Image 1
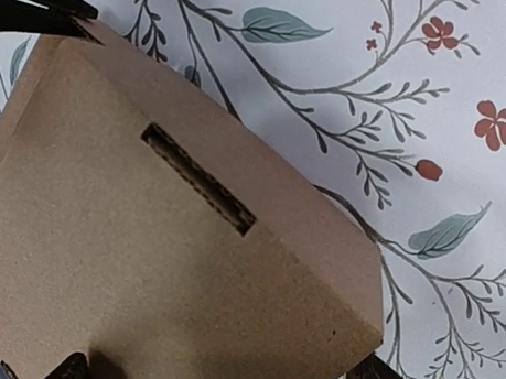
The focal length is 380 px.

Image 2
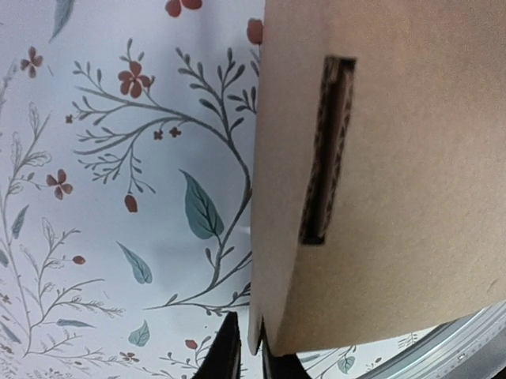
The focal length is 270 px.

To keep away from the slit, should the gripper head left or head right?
Left.
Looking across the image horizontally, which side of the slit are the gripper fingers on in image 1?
Right.
